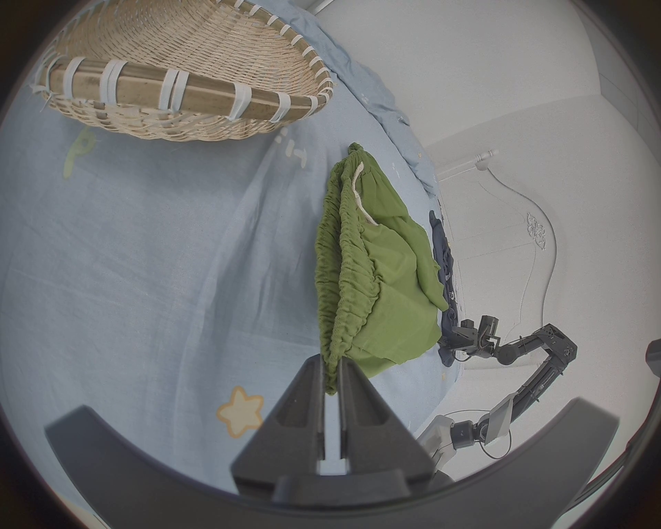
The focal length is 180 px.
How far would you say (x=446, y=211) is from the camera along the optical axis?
1083 millimetres

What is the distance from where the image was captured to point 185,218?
0.310ft

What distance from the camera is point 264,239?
13.7cm

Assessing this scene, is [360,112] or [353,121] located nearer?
[353,121]

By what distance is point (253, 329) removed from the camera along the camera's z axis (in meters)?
0.116

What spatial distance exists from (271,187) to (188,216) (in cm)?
7.7

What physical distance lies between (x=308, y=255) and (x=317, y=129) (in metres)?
0.203

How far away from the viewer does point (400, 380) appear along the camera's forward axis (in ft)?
0.818

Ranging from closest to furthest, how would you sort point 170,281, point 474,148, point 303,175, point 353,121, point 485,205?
point 170,281, point 303,175, point 353,121, point 485,205, point 474,148

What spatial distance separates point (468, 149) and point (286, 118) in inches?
71.46

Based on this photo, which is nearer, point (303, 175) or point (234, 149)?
point (234, 149)

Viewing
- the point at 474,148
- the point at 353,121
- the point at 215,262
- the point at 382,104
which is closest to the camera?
the point at 215,262

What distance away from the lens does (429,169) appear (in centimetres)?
75.8

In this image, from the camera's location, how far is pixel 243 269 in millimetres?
120

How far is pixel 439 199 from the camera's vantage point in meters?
1.150

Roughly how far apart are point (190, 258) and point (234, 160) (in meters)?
0.090

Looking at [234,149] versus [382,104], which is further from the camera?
[382,104]

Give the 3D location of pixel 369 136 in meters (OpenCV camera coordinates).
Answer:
(0.100, -0.328, 0.392)

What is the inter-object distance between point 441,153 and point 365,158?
170.4 cm

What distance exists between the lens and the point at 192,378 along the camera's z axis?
0.078 metres

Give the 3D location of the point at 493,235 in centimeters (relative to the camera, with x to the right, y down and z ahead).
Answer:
(94.8, -17.4, 80.4)

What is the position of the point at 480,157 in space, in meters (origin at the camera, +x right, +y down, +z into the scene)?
(1.126, -0.809, 0.960)

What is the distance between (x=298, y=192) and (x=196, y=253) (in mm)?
115
